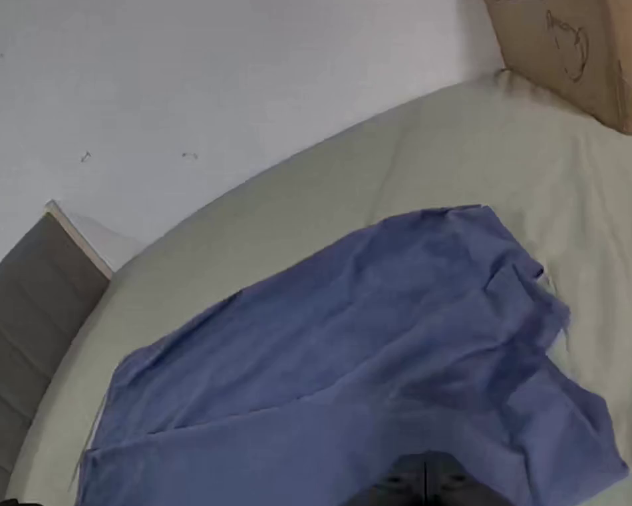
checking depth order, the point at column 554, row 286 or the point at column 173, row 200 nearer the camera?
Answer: the point at column 554, row 286
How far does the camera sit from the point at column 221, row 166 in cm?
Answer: roughly 113.7 cm
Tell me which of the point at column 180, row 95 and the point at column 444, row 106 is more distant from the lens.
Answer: the point at column 180, row 95
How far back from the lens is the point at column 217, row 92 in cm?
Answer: roughly 101.5 cm
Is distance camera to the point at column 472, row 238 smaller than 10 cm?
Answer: nope
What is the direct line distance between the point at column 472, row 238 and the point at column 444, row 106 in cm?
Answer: roughly 56.3 cm
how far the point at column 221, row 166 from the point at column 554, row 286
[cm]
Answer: roughly 103.9 cm
